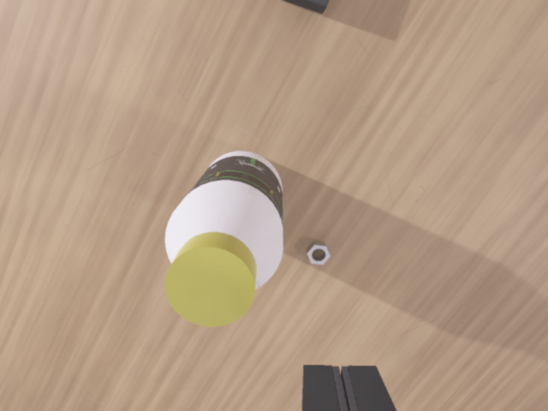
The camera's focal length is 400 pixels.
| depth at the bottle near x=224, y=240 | 0.13 m |
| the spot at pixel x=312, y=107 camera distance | 0.23 m |
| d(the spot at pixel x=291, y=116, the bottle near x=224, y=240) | 0.12 m |
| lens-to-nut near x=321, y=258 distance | 0.25 m |
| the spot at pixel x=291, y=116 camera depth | 0.23 m |
